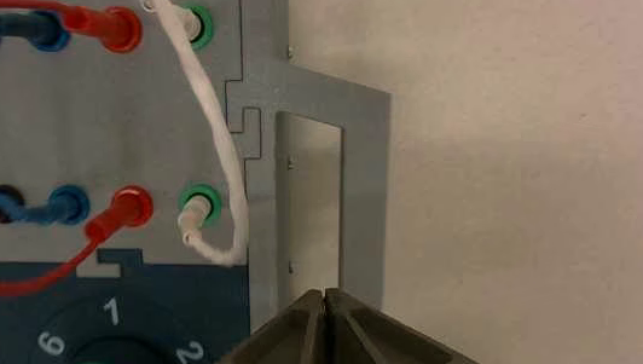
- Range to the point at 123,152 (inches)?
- It's 6.8 in away.
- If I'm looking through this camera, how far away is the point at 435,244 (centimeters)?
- It's roughly 26.1 cm from the lens.
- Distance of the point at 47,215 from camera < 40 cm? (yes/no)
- Yes
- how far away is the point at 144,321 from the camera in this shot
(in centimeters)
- Around 18.3 cm.
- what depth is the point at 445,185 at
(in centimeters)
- Roughly 25.6 cm.
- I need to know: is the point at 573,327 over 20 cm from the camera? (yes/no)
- Yes
